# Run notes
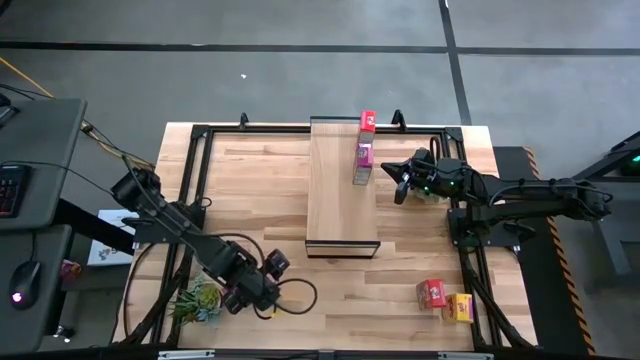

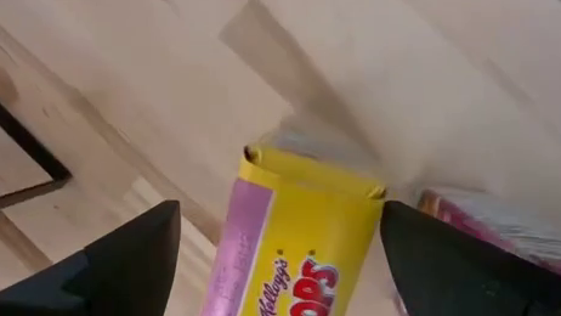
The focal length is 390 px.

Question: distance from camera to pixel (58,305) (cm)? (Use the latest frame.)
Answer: The depth is 4.9 cm.

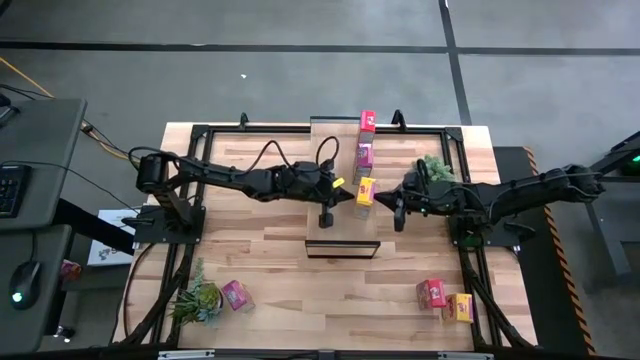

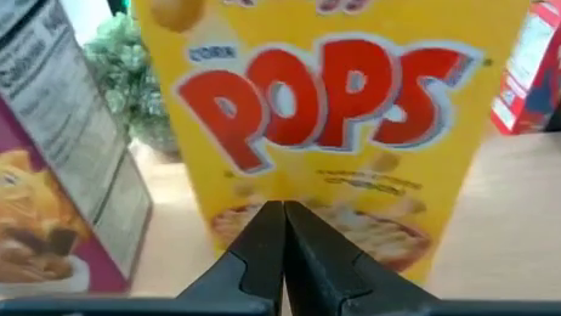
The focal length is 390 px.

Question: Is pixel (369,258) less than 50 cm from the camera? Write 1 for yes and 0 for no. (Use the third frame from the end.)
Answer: 1

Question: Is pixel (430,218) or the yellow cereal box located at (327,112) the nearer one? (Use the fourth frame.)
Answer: Pretty sure it's the yellow cereal box located at (327,112).

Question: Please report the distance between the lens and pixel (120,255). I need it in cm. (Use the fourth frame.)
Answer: It's 13.5 cm away.

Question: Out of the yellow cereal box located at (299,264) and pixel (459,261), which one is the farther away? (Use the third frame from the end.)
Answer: The yellow cereal box located at (299,264), I'd say.

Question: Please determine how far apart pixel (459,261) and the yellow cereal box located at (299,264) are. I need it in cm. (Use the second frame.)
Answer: ~4.7 cm

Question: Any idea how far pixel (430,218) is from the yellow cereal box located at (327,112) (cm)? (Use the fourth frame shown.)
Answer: I'd say 4.6 cm.

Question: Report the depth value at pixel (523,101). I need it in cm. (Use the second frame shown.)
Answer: Roughly 21.6 cm from the viewpoint.

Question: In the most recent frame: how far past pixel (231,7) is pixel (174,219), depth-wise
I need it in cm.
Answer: Looks like 9.2 cm.

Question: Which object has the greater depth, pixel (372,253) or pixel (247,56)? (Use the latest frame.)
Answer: Pixel (372,253) is further.

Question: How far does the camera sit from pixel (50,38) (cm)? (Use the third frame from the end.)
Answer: Its depth is about 23.4 cm.

